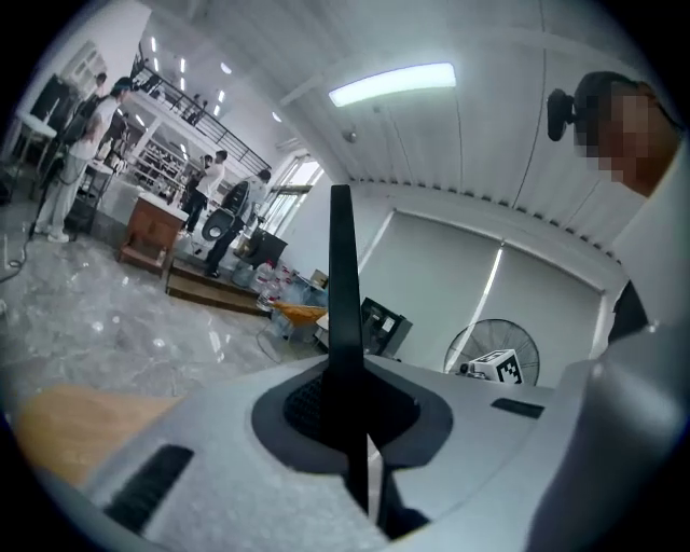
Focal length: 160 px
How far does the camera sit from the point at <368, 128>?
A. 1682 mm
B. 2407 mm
A
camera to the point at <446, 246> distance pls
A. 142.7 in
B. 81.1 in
B
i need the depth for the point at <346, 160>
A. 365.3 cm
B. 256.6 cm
B
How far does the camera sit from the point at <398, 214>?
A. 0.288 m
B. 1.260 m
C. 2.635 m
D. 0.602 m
C
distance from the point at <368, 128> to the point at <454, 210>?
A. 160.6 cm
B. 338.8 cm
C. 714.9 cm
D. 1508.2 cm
A
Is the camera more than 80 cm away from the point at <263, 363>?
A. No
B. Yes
B
